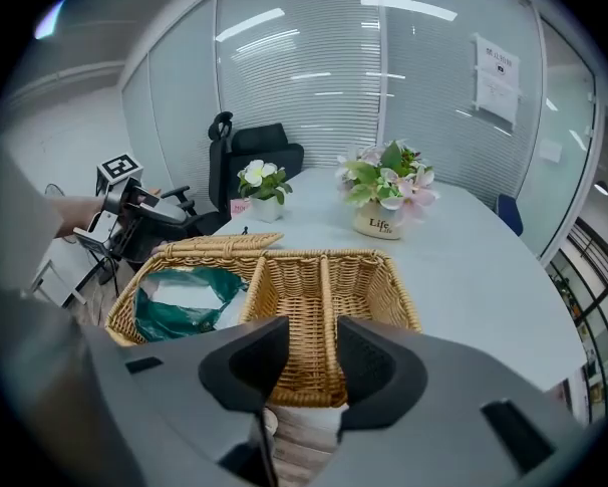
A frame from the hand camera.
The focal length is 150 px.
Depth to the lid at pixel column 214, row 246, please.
0.163m.
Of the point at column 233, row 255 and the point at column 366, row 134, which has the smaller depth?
The point at column 233, row 255.
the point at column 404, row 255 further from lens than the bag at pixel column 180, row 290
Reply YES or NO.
YES.
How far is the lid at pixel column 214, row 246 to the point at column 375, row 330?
0.176m.
